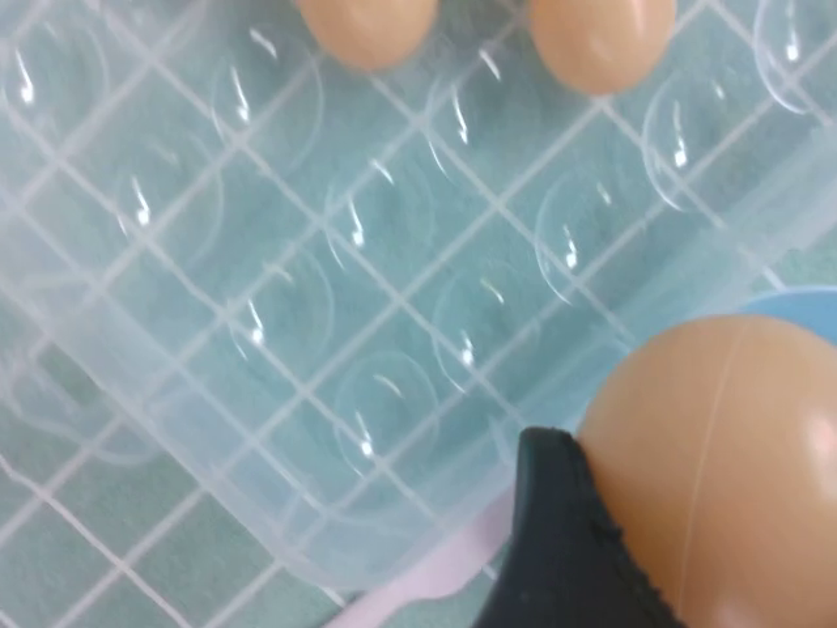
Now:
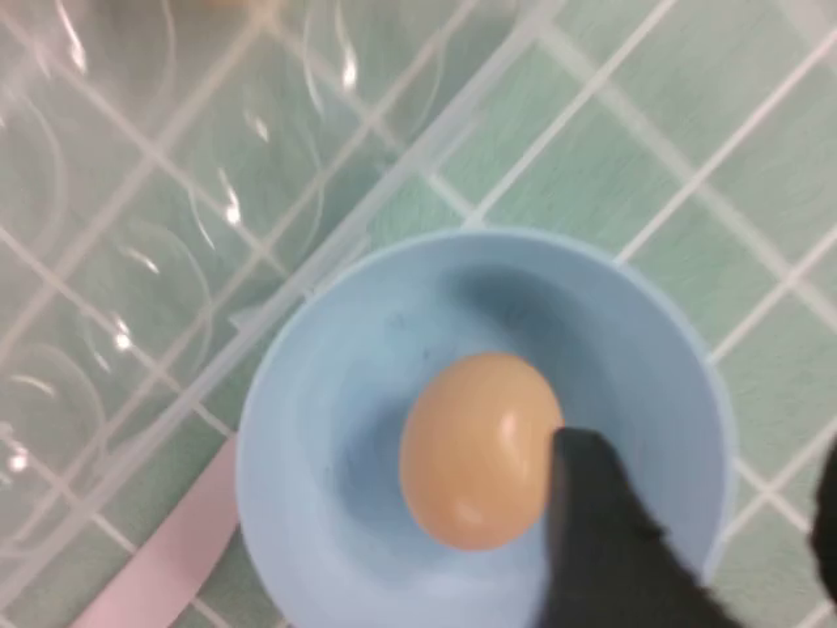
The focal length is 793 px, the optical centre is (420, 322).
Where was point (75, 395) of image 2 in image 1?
[406, 397]
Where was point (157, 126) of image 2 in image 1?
[501, 186]
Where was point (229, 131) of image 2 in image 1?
[560, 193]
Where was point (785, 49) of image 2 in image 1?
out of view
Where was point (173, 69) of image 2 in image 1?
[521, 142]
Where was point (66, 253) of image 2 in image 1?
[413, 283]
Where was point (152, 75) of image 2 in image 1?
[503, 145]
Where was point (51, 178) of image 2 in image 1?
[409, 223]
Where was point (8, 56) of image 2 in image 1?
[386, 123]
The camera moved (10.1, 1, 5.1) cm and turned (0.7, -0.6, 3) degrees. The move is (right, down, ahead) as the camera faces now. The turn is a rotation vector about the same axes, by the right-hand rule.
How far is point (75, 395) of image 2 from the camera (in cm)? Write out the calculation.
In image 1: (406, 397)
Lens distortion: small
Without the rotation = (406, 397) rotated by (-0.7, 0.6, -3) degrees = (418, 407)
Parallax in x = 418 - 75 = 343 px
Pixels from centre = 418 - 420 = -2 px
Depth = (focal length * move right - pixels from centre * move ahead) / parallax = (793 * 10.1 - (-2) * 5.1) / 343 = (8009.3 - (-10.2)) / 343 = 8019.5 / 343 = 23.4 cm
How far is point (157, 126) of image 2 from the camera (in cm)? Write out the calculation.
In image 1: (501, 186)
Lens distortion: small
Without the rotation = (501, 186) rotated by (-0.7, 0.6, -3) degrees = (502, 192)
Parallax in x = 502 - 157 = 345 px
Pixels from centre = 502 - 420 = 82 px
Depth = (focal length * move right - pixels from centre * move ahead) / parallax = (793 * 10.1 - 82 * 5.1) / 345 = (8009.3 - 418.2) / 345 = 7591.1 / 345 = 22.0 cm
